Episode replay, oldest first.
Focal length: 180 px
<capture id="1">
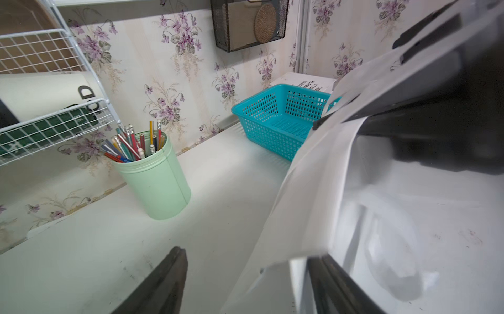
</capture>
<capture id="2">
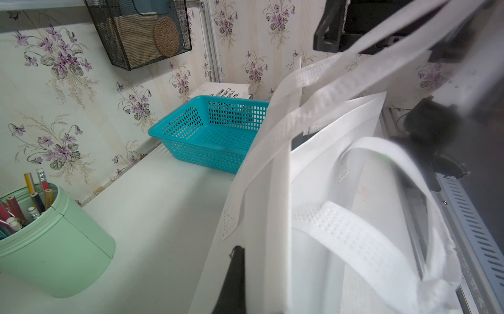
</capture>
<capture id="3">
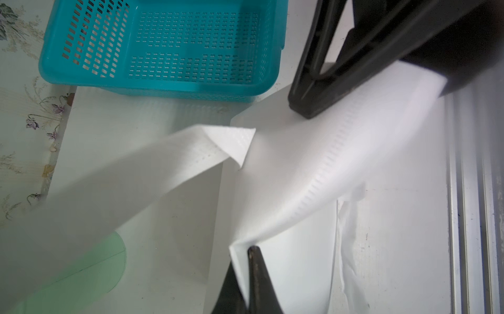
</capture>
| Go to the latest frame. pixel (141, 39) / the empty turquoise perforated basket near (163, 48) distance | 6 centimetres. |
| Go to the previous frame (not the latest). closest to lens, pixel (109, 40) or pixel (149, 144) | Pixel (109, 40). |
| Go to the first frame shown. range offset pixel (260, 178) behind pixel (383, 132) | 34 centimetres. |
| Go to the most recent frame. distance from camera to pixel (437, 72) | 7 centimetres. |
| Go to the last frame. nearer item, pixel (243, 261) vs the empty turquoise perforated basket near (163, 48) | Pixel (243, 261). |
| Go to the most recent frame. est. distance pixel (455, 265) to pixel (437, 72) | 35 centimetres. |
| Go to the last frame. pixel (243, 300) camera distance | 6 centimetres. |
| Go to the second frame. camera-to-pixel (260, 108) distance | 59 centimetres. |
